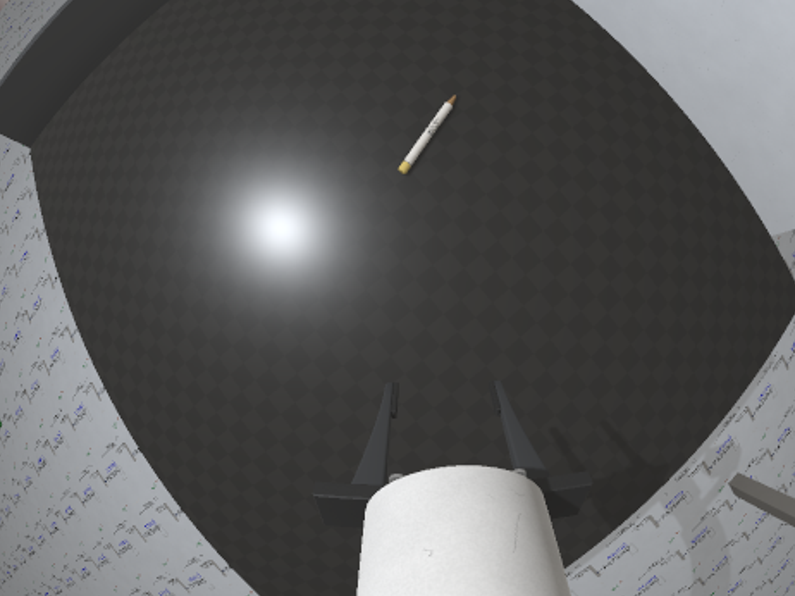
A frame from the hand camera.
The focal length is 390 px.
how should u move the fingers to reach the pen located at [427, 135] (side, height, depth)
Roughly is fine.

left 2 millimetres; up 94 millimetres; forward 263 millimetres

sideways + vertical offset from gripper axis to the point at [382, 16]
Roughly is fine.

left 55 millimetres; up 244 millimetres

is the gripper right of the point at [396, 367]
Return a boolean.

true

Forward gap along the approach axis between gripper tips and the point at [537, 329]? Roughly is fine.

176 millimetres

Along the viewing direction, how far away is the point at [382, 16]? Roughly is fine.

411 millimetres

